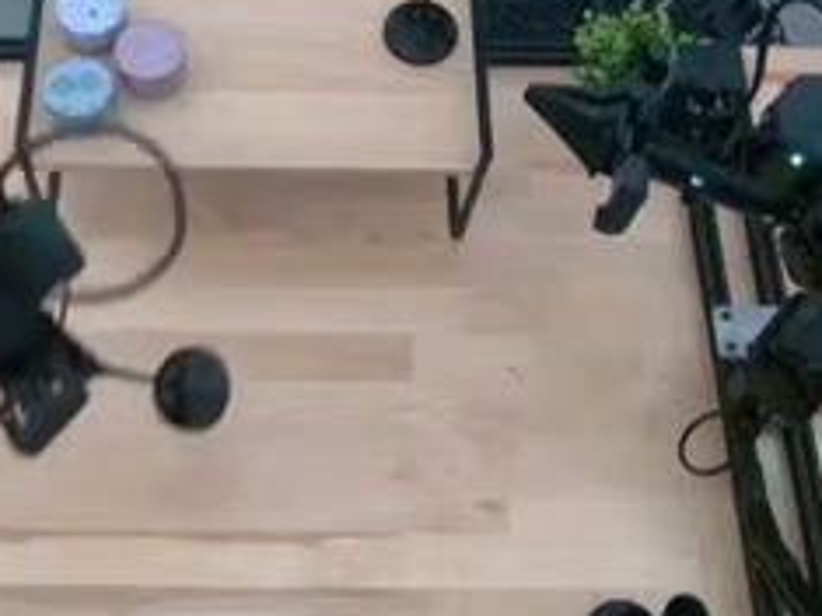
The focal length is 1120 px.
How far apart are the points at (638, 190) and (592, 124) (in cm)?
8.7
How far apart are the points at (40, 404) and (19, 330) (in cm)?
6.5
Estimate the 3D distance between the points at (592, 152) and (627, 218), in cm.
7.4
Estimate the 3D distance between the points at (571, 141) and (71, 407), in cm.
42.3
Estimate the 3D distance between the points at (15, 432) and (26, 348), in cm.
6.3
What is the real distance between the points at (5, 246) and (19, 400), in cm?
11.9
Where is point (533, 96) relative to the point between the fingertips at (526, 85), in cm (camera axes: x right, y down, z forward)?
0.4, 0.8, -0.4
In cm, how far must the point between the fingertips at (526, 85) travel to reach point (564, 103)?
3.2
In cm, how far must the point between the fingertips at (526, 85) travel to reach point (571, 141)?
5.4
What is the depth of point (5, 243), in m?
0.579
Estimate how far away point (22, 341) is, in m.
0.687
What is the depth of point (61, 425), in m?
0.651
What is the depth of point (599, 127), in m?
0.818
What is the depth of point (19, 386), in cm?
65.7
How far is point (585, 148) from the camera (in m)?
0.825
